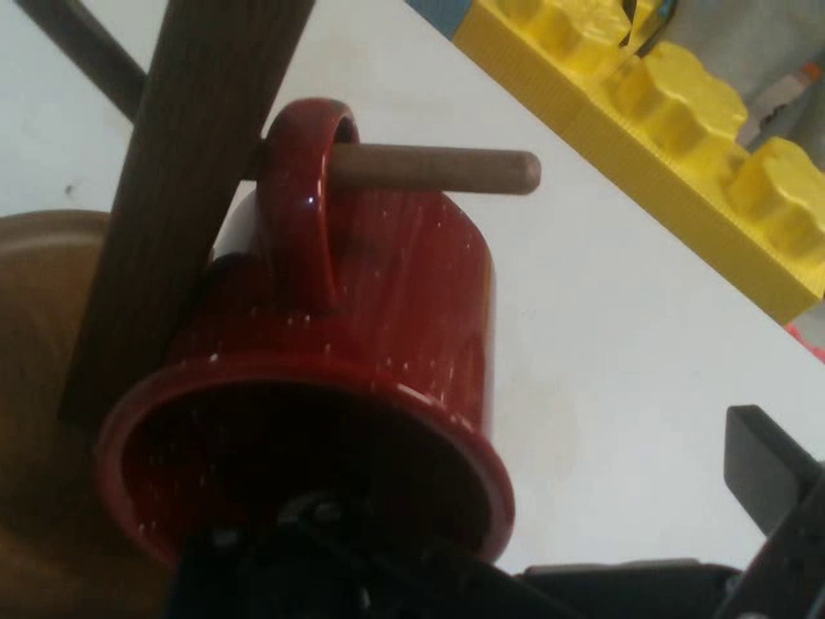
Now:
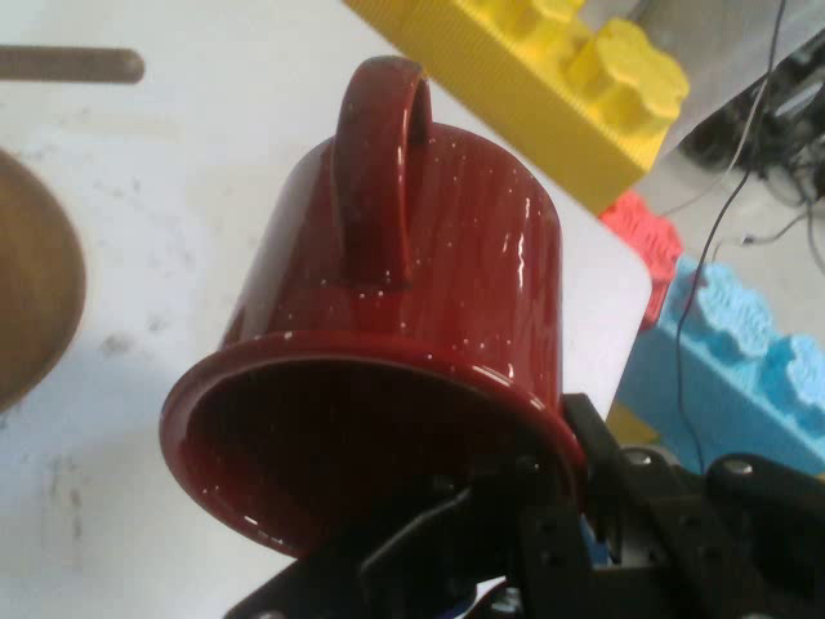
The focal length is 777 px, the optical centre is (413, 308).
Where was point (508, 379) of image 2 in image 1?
moved
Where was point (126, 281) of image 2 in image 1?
hidden
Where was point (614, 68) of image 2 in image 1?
[783, 189]
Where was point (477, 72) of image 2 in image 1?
[631, 189]
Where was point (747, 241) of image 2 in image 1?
out of view
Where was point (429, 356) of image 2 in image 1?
moved
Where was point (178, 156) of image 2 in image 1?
hidden
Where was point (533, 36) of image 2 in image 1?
[693, 154]
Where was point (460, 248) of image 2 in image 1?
moved
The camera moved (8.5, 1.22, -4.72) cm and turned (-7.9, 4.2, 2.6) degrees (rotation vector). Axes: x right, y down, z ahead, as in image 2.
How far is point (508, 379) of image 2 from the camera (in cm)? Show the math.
Same point in image 1: it moved, so can't triangulate
Estimated depth ≈ 14.0 cm
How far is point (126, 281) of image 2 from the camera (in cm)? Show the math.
Same point in image 1: hidden, so can't triangulate
Estimated depth ≈ 36.1 cm
